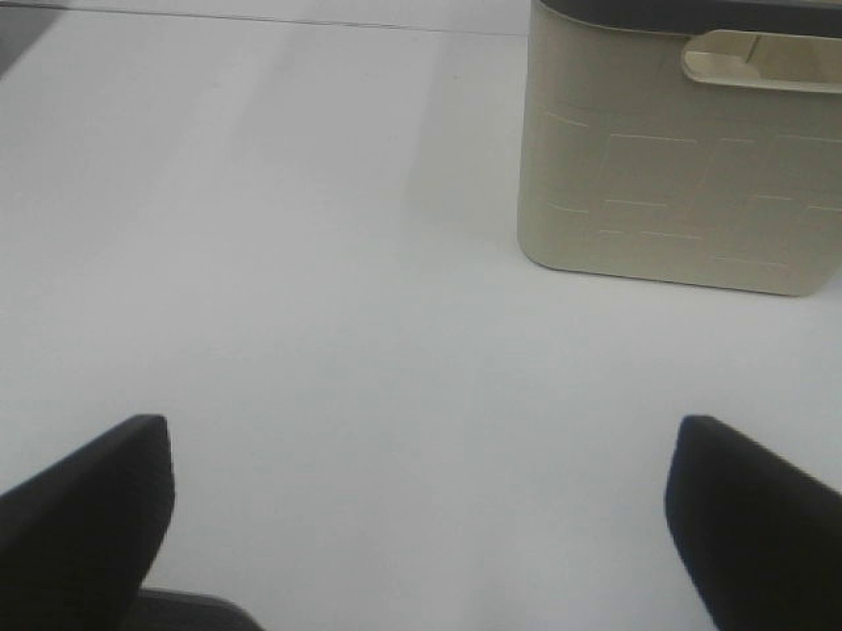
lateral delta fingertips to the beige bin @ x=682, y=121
14.3 cm right.
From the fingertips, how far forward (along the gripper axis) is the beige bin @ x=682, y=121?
25.6 cm.
